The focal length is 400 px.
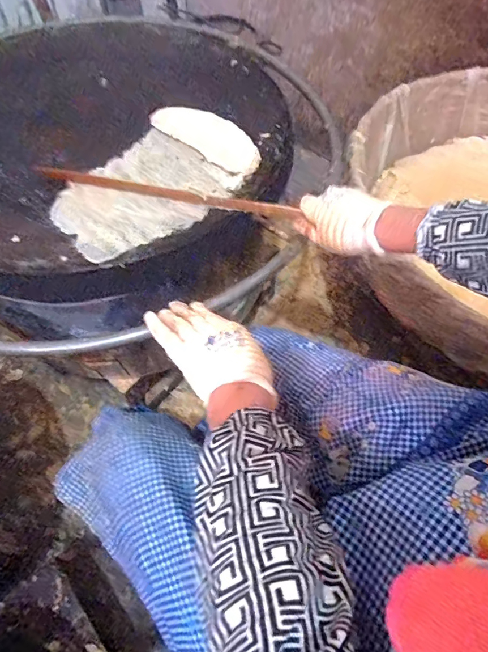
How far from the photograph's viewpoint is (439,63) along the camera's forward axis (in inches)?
42.55

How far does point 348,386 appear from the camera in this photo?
430 millimetres

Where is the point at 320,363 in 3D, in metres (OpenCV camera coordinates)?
(0.088, 0.043, 0.467)

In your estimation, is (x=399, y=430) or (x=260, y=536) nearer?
(x=260, y=536)

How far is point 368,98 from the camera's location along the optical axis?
1.231 metres

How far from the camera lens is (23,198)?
0.551 meters

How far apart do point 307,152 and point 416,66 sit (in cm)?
39.2

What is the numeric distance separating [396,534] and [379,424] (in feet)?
0.360

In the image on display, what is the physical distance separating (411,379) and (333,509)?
0.550 feet

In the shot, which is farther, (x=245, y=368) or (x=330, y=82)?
(x=330, y=82)

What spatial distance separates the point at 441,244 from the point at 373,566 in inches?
11.68

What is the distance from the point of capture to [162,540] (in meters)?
0.369

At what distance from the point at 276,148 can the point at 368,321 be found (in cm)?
60.4

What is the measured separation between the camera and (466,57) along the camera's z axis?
105.1cm

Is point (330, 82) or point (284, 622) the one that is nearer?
point (284, 622)

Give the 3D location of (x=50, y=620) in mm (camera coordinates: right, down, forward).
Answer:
(-299, 455, 625)

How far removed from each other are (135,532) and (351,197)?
0.432m

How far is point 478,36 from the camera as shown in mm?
1012

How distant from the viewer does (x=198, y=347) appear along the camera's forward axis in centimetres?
40.9

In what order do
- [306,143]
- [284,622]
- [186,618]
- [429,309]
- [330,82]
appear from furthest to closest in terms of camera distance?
[306,143]
[330,82]
[429,309]
[186,618]
[284,622]

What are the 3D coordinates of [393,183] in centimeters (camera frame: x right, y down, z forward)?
(31.1, -29.6, 83.9)

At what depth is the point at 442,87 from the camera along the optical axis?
0.918 metres

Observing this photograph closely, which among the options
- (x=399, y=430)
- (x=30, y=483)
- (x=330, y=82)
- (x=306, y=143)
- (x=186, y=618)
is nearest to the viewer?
(x=186, y=618)
